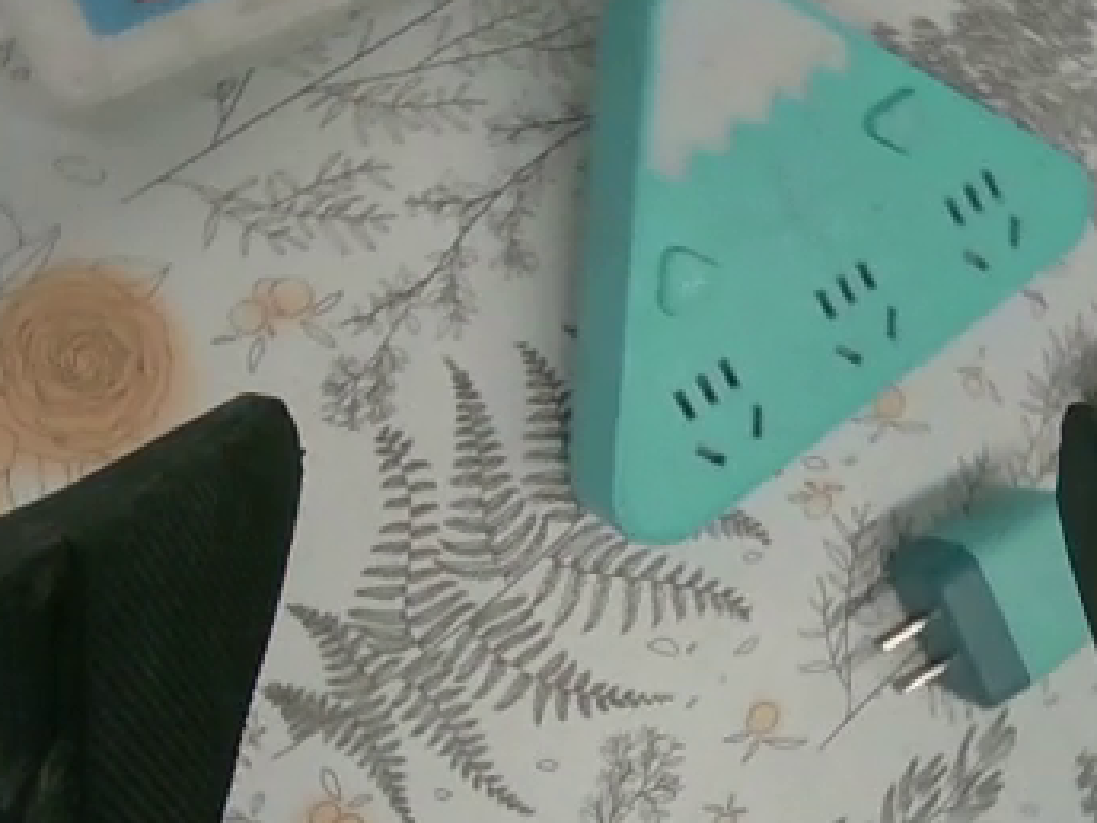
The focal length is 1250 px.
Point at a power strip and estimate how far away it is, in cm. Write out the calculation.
Location: (805, 215)
Edge pixels: (607, 515), (885, 49)
Apparent size = sqrt((885 - 607)^2 + (515 - 49)^2) = 543 px
Real size ≈ 12.6 cm
Depth = focal length * real size / apparent size = 1250 * 12.6 / 543 = 29.0 cm
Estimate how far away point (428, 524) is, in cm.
30.1
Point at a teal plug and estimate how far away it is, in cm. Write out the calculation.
Location: (986, 585)
Edge pixels: (954, 519), (1002, 701)
Apparent size = sqrt((1002 - 954)^2 + (701 - 519)^2) = 188 px
Real size ≈ 4.7 cm
Depth = focal length * real size / apparent size = 1250 * 4.7 / 188 = 31.2 cm
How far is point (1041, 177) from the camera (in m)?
0.32
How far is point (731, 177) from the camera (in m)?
0.28
